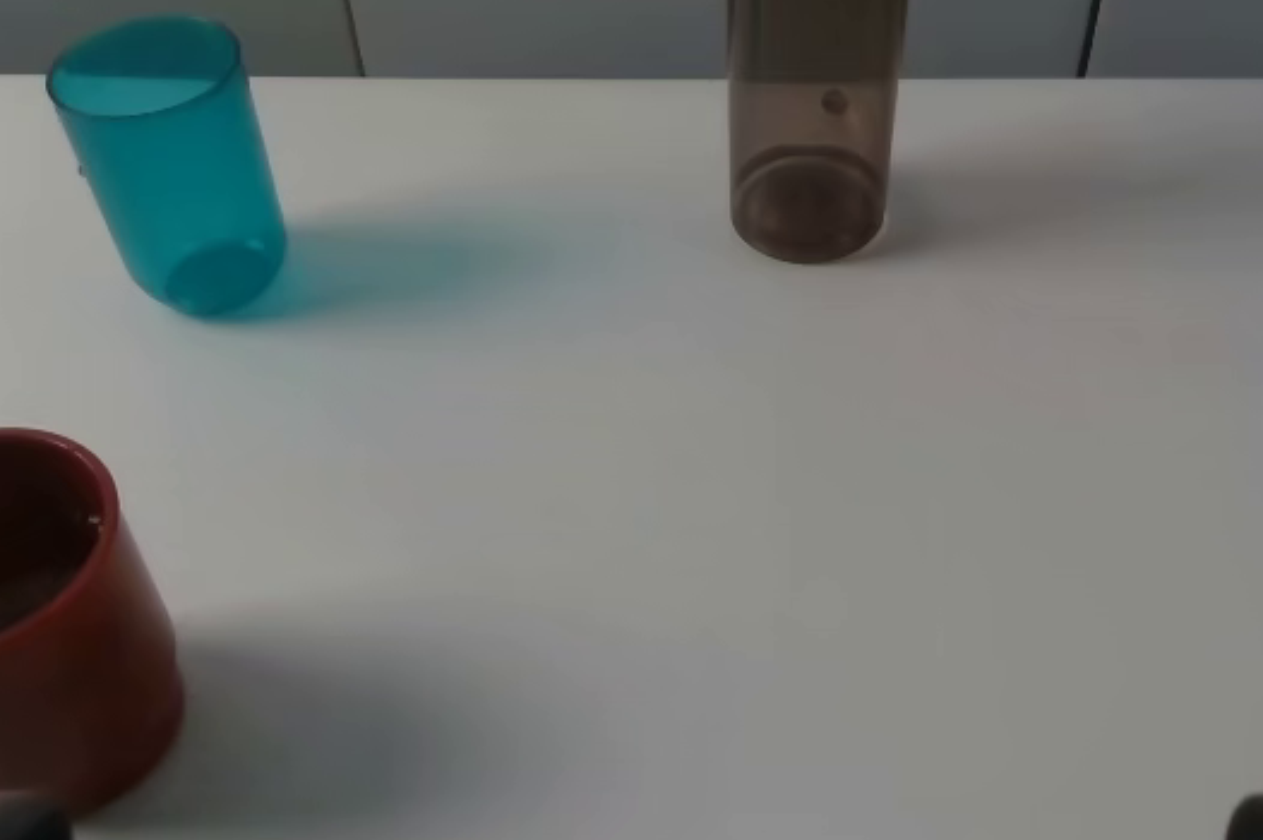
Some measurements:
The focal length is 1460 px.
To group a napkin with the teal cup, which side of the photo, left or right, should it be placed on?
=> left
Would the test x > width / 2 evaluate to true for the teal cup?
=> no
